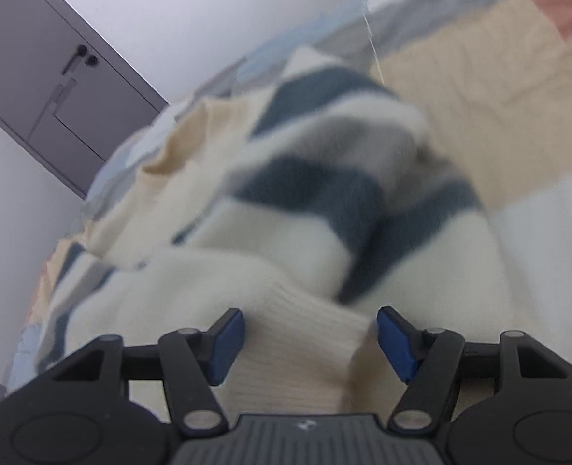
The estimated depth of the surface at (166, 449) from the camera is 4.9 cm.
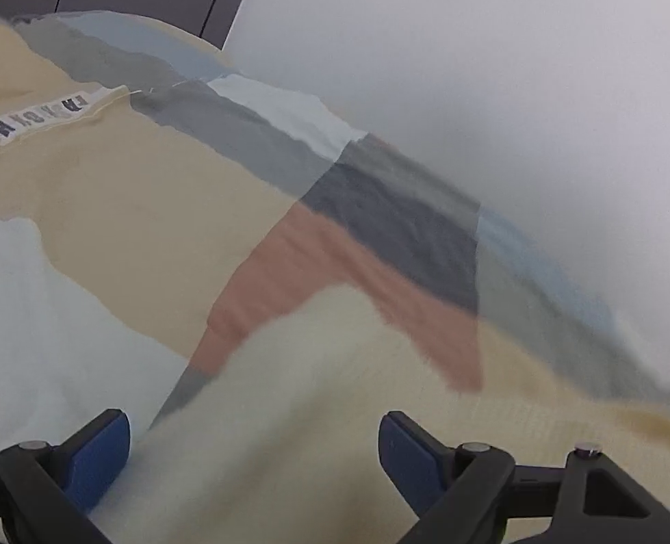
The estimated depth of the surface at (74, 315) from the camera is 21.0 cm.
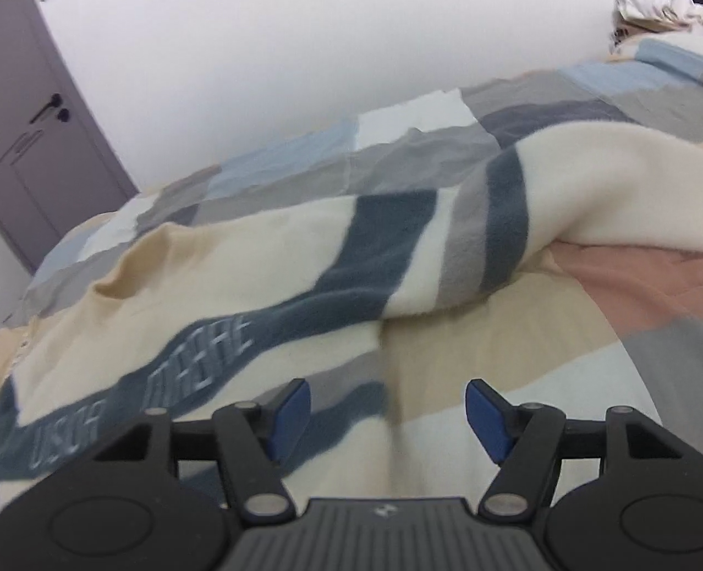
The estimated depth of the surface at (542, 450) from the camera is 7.0 cm.
